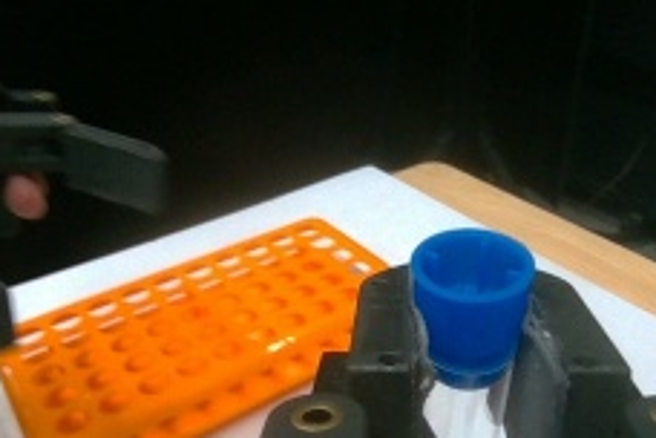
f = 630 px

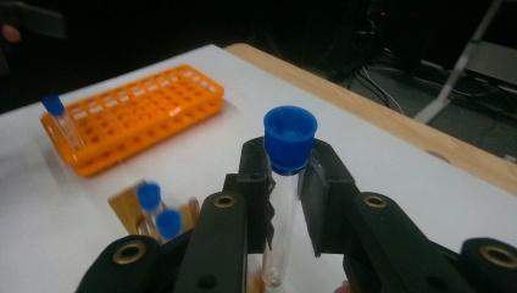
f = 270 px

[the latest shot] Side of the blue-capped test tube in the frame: left.
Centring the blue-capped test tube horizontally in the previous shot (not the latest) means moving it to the left.
